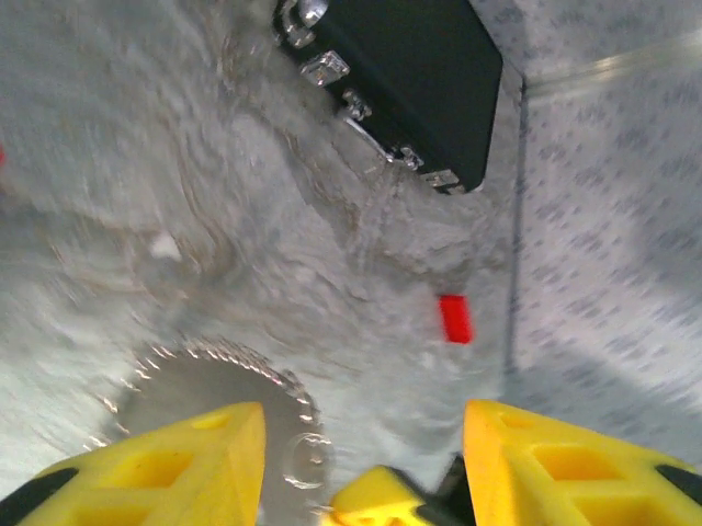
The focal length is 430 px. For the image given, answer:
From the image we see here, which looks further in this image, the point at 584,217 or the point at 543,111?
the point at 543,111

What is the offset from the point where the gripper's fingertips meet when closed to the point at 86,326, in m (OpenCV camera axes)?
(-0.175, 0.005, 0.181)

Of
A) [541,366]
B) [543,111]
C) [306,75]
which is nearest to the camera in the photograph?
[306,75]

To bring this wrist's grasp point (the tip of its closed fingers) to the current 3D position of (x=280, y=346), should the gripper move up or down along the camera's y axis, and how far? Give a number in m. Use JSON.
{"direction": "down", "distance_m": 0.040}

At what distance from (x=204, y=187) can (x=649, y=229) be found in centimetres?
68.2

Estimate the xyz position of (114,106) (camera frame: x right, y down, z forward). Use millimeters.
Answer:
(-162, -105, 286)

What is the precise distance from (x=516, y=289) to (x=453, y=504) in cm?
63.1

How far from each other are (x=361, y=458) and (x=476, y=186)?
1.104 feet

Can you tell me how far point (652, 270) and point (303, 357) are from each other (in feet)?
1.912

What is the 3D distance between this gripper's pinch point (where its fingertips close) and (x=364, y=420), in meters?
0.400

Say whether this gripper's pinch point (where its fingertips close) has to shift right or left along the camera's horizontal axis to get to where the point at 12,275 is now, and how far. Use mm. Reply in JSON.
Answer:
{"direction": "left", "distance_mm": 201}

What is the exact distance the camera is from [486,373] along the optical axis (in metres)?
0.678

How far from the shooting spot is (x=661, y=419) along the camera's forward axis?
62.9 centimetres

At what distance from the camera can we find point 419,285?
1.778 ft

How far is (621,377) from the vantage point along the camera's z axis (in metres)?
0.672

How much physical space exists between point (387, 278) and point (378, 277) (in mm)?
16

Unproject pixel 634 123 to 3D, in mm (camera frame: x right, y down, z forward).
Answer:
(470, -238, 720)

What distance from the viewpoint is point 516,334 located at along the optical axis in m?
0.799

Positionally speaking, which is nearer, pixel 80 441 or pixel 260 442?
pixel 260 442

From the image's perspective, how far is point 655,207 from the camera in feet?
2.229

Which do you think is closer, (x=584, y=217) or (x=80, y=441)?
(x=80, y=441)

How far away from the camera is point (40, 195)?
0.256 m

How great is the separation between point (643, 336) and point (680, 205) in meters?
0.211

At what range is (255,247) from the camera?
0.367 meters

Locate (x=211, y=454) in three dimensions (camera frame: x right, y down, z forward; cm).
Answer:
(-2.3, 3.1, 6.9)

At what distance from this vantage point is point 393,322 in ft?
1.655

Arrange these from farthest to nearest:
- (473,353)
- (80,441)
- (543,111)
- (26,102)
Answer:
1. (543,111)
2. (473,353)
3. (80,441)
4. (26,102)
